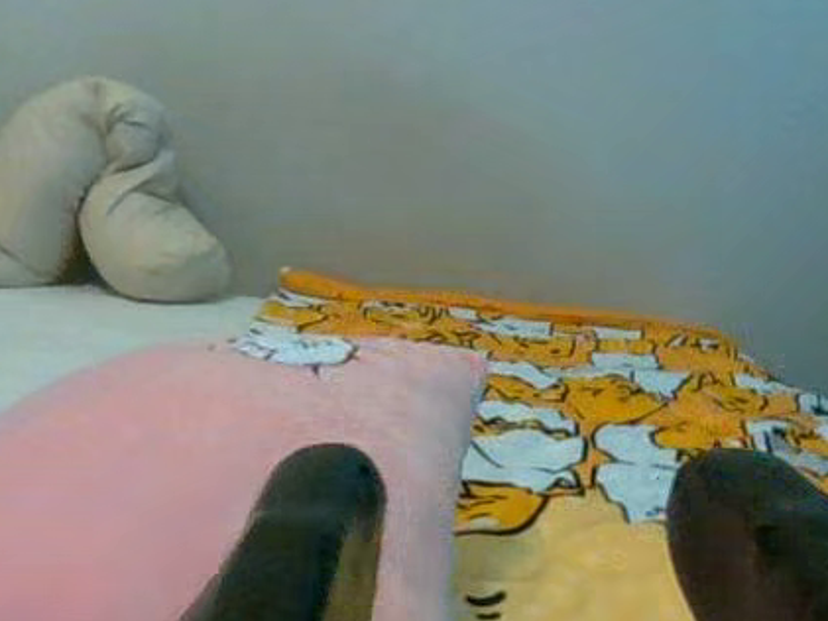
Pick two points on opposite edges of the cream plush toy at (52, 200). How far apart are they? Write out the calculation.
Real size ≈ 27.7 cm
Opposite edges: (47, 281), (61, 85)
Apparent size = √((61 - 47)² + (281 - 85)²) = 196 px
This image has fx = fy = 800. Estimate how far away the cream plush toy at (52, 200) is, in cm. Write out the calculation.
Depth = focal length × real size / apparent size = 800 × 27.7 / 196 = 113.1 cm
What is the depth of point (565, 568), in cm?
52.3
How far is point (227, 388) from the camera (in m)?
0.34
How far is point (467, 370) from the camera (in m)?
0.48
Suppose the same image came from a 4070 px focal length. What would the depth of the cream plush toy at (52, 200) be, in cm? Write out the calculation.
Depth = focal length × real size / apparent size = 4070 × 27.7 / 196 = 575.2 cm
